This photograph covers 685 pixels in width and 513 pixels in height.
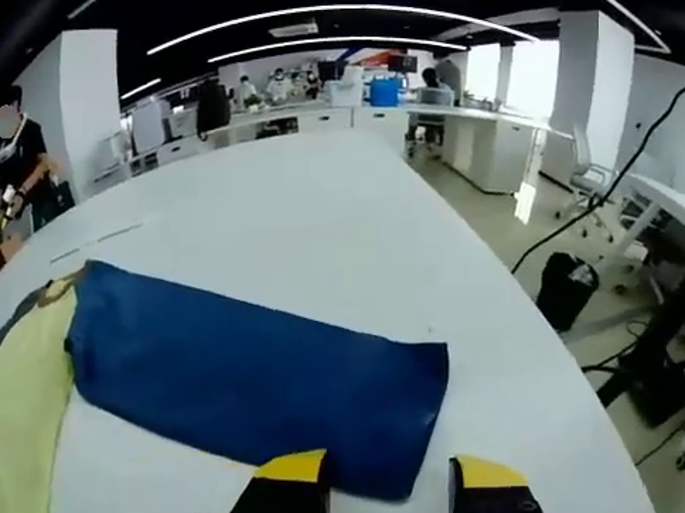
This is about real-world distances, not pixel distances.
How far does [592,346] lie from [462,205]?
58.92 inches

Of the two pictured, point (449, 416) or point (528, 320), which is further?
point (528, 320)

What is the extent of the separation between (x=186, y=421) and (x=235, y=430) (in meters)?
0.03

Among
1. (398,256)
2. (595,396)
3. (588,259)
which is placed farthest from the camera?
(588,259)

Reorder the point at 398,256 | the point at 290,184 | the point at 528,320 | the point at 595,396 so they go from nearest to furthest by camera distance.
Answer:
the point at 595,396 → the point at 528,320 → the point at 398,256 → the point at 290,184

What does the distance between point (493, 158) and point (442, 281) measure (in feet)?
8.54

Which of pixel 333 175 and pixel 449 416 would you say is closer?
pixel 449 416

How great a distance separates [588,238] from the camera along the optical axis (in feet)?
6.16

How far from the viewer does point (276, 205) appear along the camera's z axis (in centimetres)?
38.8

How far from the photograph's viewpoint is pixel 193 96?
4094 mm

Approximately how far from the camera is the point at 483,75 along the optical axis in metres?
3.67

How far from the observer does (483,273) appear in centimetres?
22.7

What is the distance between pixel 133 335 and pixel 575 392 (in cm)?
31.1

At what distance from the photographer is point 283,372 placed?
15.3 cm

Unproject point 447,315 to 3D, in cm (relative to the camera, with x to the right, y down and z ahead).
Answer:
(6.9, 3.8, 18.6)

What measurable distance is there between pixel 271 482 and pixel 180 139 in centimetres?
253.2

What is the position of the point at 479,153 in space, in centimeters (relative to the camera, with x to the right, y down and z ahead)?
(122.2, -102.5, 250.2)

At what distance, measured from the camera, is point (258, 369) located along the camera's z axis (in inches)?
6.15

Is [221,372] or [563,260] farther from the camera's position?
[563,260]

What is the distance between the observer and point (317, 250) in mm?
277

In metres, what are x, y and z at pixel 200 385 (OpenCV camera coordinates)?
(-0.085, 0.069, 0.149)

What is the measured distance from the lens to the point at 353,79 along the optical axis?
199.7 cm

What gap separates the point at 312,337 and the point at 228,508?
0.11m
